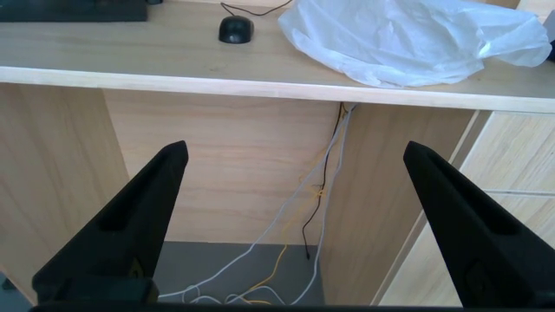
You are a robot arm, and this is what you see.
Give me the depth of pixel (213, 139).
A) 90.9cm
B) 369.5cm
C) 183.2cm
A
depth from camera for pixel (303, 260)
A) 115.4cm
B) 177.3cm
A
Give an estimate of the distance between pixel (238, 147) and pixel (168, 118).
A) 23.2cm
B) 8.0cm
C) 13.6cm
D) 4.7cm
A
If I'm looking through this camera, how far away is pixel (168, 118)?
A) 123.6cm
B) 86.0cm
B
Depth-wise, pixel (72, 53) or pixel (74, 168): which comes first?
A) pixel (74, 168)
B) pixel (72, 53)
B
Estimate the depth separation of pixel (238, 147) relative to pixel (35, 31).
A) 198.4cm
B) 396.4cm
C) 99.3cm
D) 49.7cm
D
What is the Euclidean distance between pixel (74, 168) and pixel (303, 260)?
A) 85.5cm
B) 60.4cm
A
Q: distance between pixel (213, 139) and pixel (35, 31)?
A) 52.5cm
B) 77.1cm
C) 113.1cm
A
